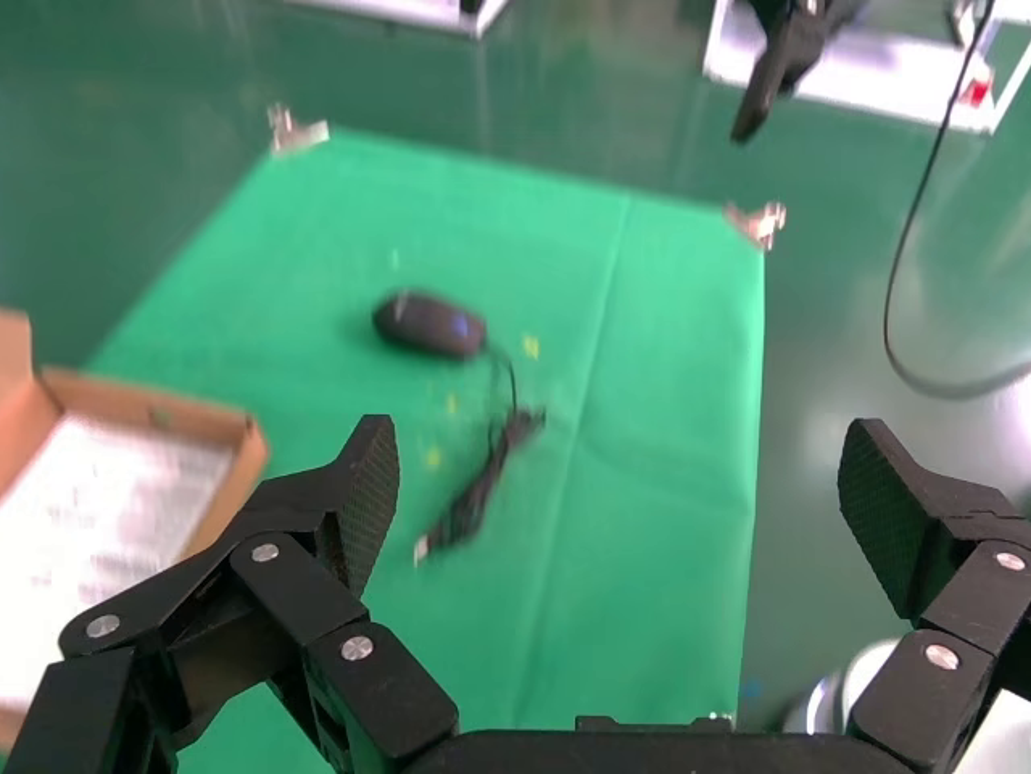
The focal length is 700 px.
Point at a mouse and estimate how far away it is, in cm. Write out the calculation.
Position in the image: (426, 323)
Endpoints: (422, 352), (436, 297)
Size in the image = sqrt((436 - 422)^2 + (352 - 297)^2) = 57 px
Physical size ≈ 5.4 cm
Distance from the camera = focal length * physical size / size in the image = 700 * 5.4 / 57 = 66.3 cm
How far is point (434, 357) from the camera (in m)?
0.664
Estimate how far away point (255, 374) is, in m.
0.640
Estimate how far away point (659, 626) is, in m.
0.522
